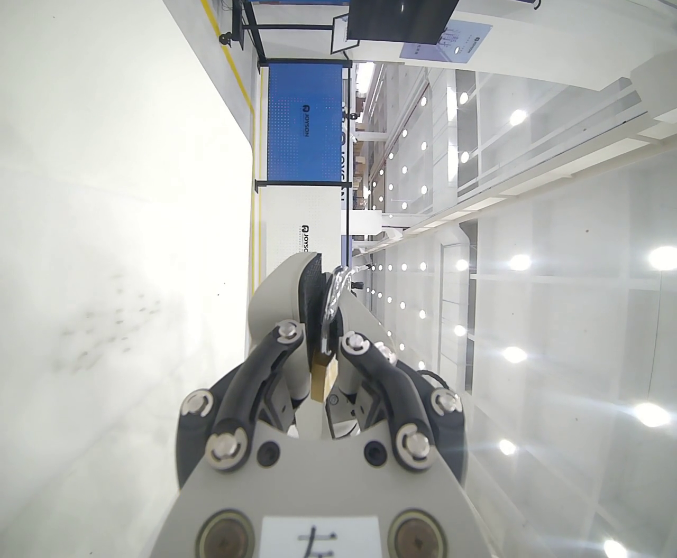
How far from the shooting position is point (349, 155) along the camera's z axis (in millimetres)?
2926

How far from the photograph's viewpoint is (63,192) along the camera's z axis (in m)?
0.16

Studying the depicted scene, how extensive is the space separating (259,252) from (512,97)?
6.73m

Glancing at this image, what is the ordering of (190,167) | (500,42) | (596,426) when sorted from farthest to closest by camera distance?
1. (596,426)
2. (500,42)
3. (190,167)

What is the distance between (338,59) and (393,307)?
8586 mm

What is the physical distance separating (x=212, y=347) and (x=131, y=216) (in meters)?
0.27

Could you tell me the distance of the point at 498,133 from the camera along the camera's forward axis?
576.4 cm

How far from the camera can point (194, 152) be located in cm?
33.3

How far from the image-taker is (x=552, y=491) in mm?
4940

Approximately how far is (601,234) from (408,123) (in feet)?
21.68

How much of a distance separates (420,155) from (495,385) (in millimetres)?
7129

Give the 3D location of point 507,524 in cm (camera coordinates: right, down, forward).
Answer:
(444.7, 614.4, 566.8)

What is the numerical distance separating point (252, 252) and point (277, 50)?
233.4 cm

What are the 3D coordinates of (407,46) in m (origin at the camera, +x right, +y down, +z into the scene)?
(0.860, -2.552, 2.627)

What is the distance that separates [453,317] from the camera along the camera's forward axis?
7855 mm

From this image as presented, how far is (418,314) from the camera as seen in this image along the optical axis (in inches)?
359.30

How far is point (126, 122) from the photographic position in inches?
8.31

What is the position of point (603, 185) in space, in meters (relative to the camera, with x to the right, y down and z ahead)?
(5.128, -1.754, 4.305)

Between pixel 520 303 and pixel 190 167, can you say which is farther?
pixel 520 303

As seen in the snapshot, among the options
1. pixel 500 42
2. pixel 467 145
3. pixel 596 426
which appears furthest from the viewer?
pixel 467 145

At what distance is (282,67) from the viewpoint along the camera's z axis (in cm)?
287.6

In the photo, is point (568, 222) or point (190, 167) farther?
point (568, 222)

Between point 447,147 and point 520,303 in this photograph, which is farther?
point 447,147
